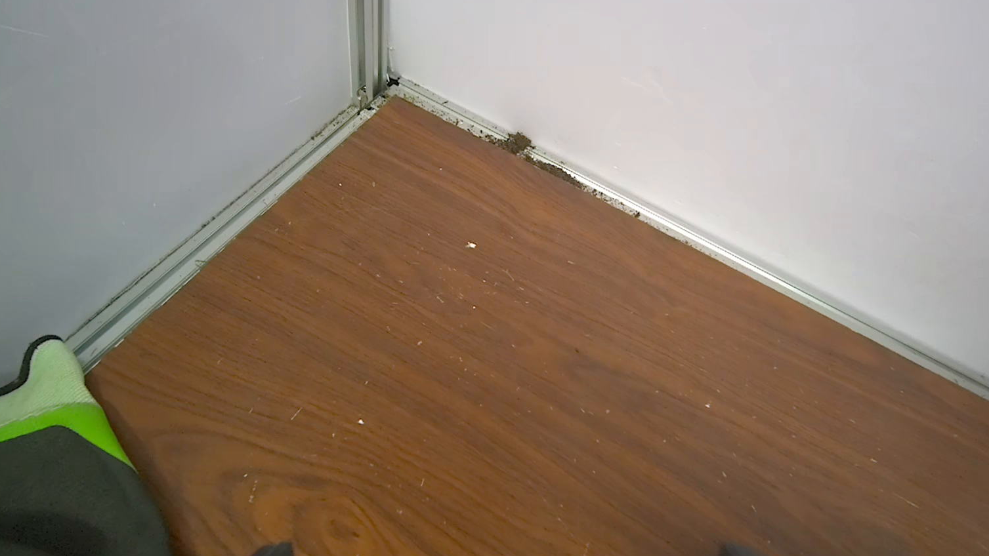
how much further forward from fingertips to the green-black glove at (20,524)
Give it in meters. 0.090 m
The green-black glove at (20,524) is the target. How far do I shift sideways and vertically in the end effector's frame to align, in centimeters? 24.5 cm to the left; 11.2 cm down
